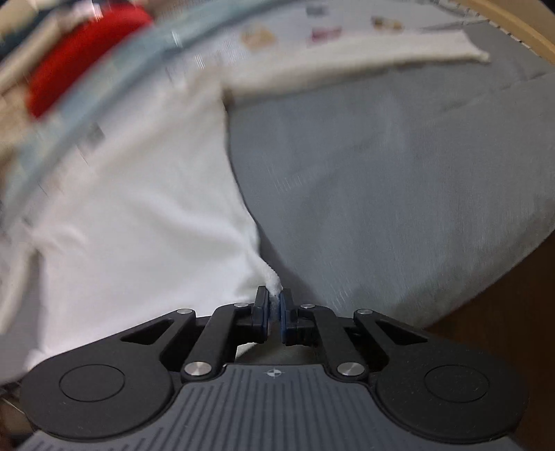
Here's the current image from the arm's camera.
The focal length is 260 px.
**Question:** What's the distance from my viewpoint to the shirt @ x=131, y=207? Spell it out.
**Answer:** Thirty-two centimetres

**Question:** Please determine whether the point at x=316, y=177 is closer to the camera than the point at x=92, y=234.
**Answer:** Yes

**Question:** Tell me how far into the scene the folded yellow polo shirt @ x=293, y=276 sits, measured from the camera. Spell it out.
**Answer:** No folded yellow polo shirt in view

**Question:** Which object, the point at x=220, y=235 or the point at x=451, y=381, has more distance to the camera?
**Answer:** The point at x=220, y=235

